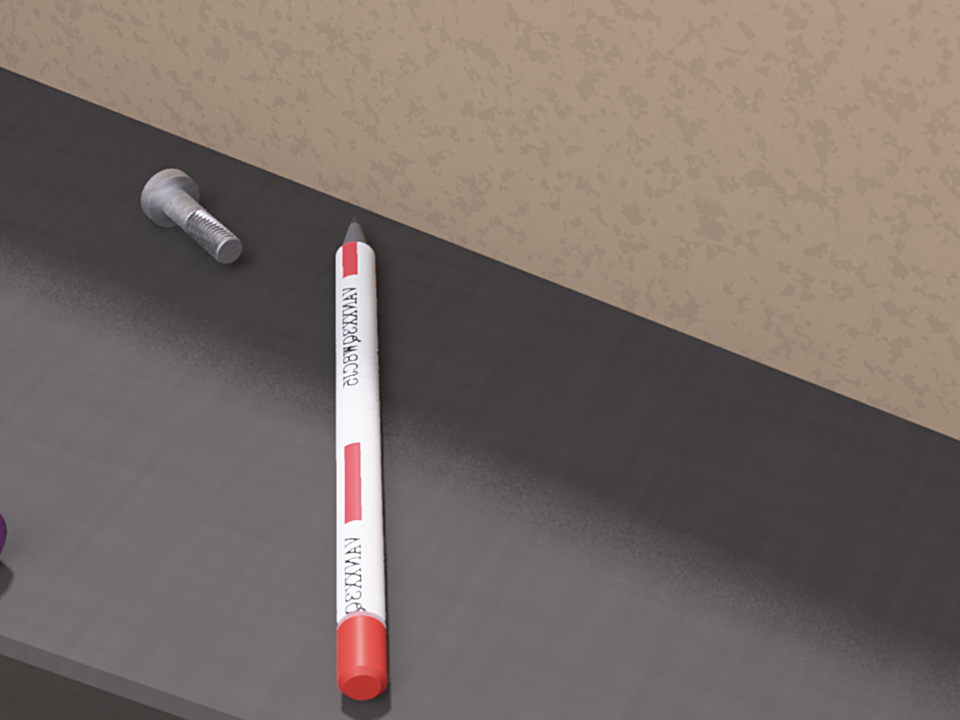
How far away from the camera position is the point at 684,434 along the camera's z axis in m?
0.358

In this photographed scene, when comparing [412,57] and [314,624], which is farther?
[412,57]

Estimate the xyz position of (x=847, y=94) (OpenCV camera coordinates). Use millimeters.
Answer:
(60, -43, 330)

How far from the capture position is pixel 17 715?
33.0 centimetres

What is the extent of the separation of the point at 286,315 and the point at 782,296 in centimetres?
9.4

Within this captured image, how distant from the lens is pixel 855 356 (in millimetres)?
359

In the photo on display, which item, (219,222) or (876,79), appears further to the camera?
(219,222)

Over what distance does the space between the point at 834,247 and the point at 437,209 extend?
8.7cm

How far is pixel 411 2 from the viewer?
37.5 cm

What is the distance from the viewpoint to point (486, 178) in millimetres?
388

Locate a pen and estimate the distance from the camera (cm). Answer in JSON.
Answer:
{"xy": [359, 475], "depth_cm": 33.9}

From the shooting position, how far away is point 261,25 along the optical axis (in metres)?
0.402

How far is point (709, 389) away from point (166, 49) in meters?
0.139

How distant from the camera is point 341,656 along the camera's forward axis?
309mm

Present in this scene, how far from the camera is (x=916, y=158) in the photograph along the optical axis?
0.329m

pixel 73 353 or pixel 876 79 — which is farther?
pixel 73 353

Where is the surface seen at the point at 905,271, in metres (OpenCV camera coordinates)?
(0.072, -0.015, 0.343)
